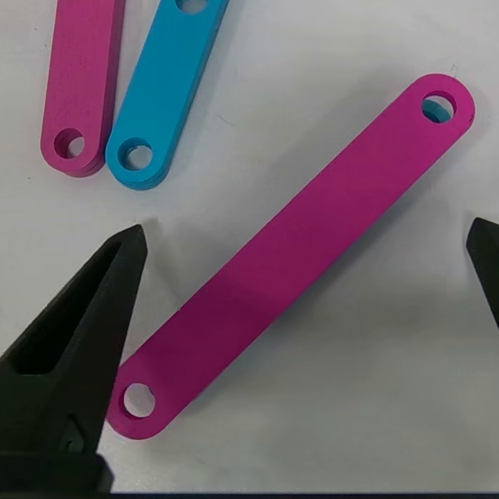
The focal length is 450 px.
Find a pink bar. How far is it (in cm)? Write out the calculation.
Pixel: (403, 143)
Edge pixels: (112, 426), (462, 85)
Size in pixels = sqrt((462 - 112)^2 + (426 - 85)^2) = 489 px
Physical size: about 13.0 cm
Depth = focal length * physical size / size in pixels = 450 * 13.0 / 489 = 12.0 cm
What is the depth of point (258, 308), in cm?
11.8
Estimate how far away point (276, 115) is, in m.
0.137
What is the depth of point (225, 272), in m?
0.119
